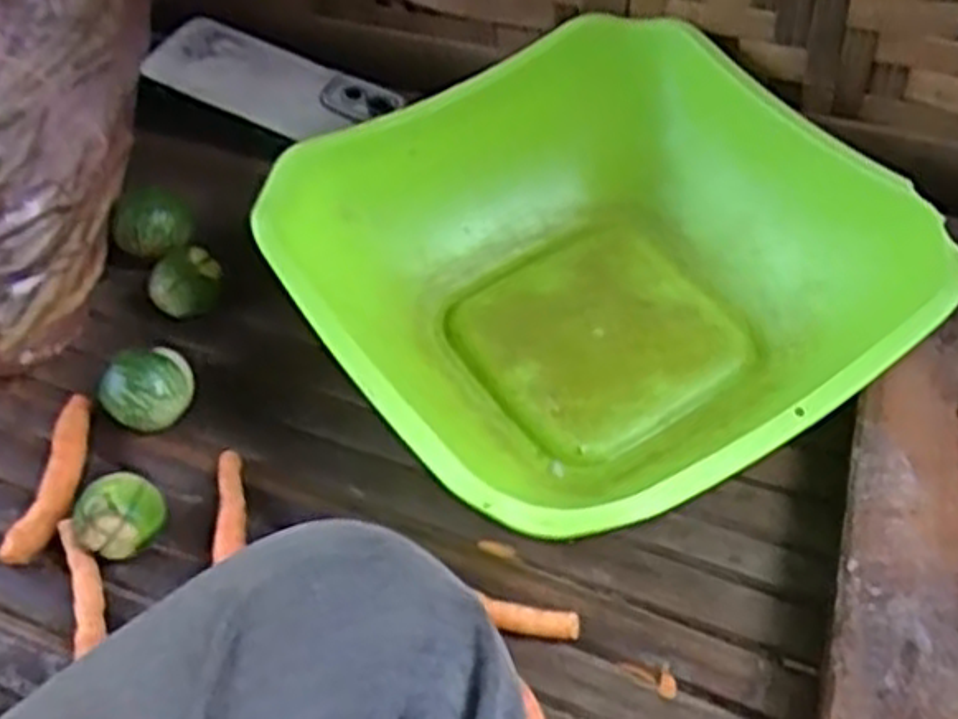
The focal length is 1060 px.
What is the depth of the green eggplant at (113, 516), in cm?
50.5
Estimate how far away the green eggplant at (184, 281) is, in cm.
61.6
